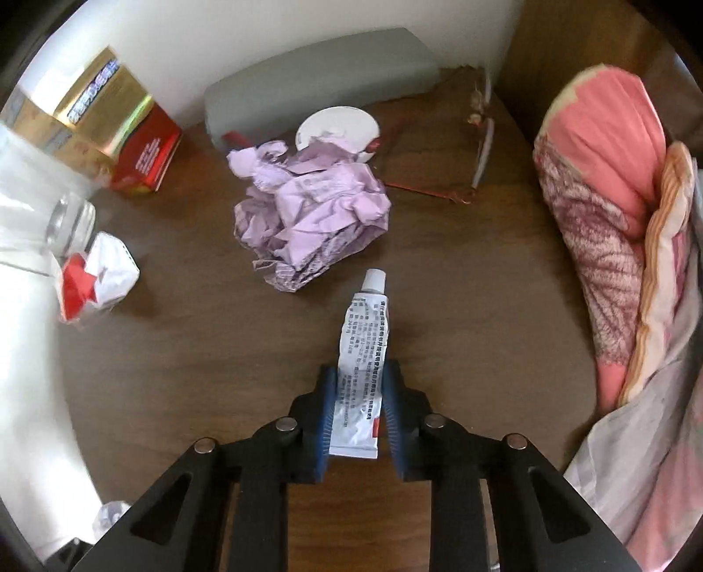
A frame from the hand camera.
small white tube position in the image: 360,361
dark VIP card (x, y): Not in the image.
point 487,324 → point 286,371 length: 11 centimetres.
